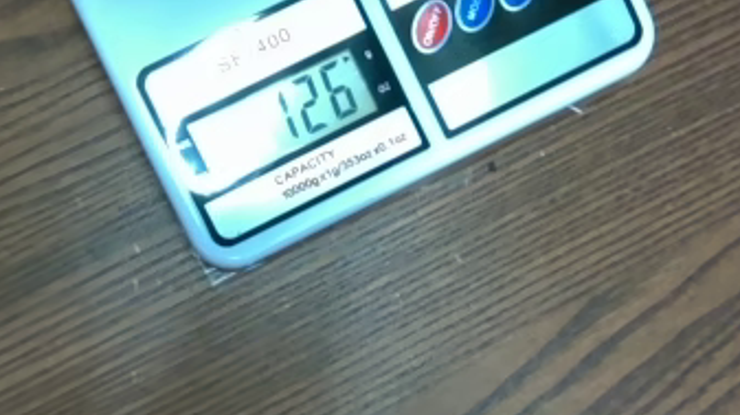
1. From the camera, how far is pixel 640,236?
approx. 23.6 cm
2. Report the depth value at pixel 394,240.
approx. 22.2 cm
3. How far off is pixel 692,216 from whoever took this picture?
approx. 23.9 cm
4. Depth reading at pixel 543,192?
approx. 23.2 cm
